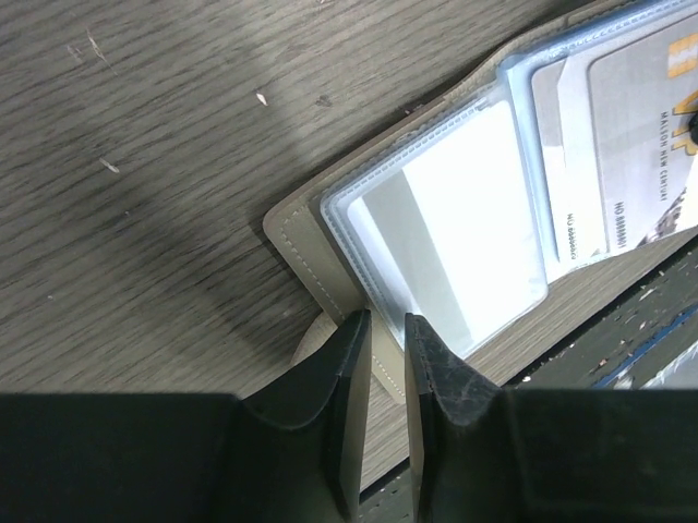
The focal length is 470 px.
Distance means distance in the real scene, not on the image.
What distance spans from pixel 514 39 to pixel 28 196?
0.122 m

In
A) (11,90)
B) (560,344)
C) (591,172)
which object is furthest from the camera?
(560,344)

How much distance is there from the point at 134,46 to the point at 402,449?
0.604ft

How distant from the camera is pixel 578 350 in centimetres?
24.3

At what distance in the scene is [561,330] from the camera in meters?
0.224

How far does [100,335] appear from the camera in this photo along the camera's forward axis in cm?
11.9

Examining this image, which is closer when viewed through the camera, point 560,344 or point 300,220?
point 300,220

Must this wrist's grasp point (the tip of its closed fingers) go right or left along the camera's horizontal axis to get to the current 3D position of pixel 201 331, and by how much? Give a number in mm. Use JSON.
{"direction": "left", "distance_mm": 51}

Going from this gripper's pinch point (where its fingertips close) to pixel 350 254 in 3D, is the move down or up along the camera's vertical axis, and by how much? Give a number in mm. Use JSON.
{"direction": "up", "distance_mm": 21}

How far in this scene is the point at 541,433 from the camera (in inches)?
1.24

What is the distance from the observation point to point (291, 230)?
124mm

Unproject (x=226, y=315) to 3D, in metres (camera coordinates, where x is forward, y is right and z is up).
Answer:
(0.132, -0.033, -0.015)

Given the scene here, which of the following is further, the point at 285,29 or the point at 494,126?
the point at 494,126

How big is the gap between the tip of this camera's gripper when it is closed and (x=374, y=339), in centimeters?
1.0

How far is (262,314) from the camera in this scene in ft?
0.451

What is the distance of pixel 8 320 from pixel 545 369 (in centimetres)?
22.3

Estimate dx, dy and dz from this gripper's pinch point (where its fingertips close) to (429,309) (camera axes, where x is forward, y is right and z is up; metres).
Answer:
(0.003, 0.015, 0.003)

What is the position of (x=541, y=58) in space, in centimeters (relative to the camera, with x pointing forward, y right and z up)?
(12.3, 5.2, 5.5)

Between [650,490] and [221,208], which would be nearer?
[650,490]

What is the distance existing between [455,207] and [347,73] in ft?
0.160

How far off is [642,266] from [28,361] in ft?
0.839

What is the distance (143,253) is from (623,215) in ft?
0.508

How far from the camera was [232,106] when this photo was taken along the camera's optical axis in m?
0.106

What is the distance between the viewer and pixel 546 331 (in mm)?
218

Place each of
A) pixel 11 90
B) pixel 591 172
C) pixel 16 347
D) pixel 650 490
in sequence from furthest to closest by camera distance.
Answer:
1. pixel 591 172
2. pixel 16 347
3. pixel 11 90
4. pixel 650 490

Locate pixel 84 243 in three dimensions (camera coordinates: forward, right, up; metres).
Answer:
(0.107, -0.057, 0.004)

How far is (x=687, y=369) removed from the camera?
34.2 centimetres
